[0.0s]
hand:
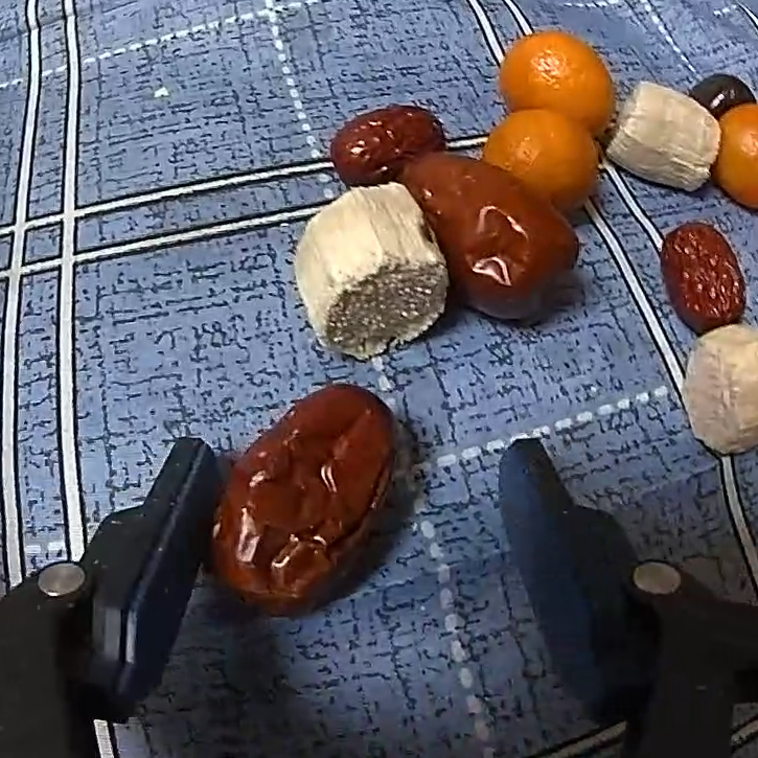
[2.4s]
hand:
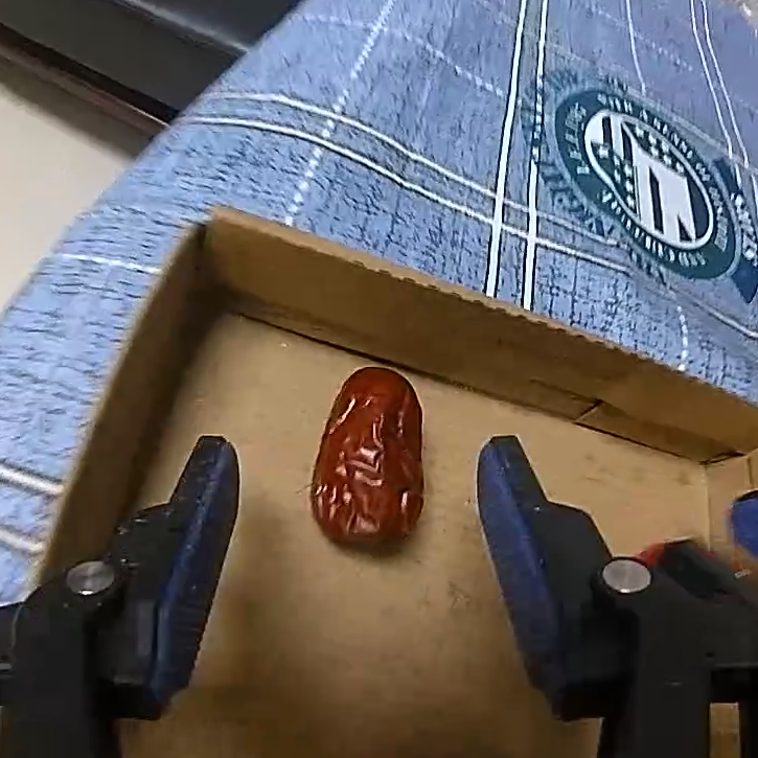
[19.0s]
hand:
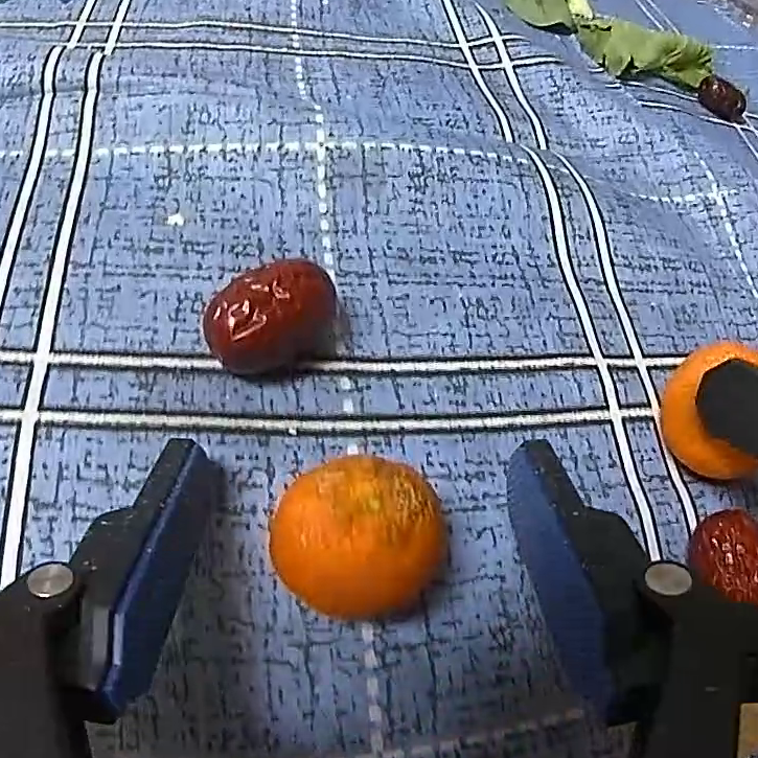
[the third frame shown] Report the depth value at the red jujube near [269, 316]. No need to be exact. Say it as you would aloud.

one hundred thirty-four millimetres

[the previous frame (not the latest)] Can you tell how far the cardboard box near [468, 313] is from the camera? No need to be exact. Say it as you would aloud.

one hundred sixty-three millimetres

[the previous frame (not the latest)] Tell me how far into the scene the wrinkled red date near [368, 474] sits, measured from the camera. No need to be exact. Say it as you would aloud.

one hundred thirty-eight millimetres

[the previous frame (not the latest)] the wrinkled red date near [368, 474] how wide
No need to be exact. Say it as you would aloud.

twenty-five millimetres

